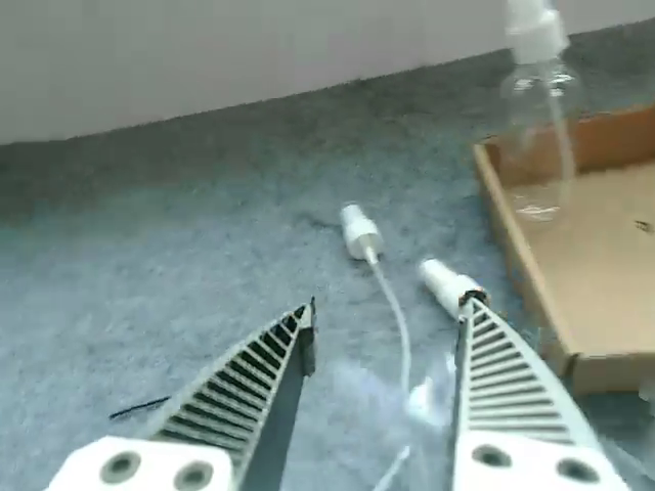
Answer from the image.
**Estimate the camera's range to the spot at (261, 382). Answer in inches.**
4.0 inches.

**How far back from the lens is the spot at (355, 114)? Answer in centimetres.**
42.4 centimetres.

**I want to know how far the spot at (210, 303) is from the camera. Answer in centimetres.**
32.0 centimetres.

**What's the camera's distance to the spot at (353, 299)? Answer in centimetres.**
29.3 centimetres.

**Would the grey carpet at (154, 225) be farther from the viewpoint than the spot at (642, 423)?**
Yep.

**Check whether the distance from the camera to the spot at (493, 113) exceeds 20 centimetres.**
Yep.

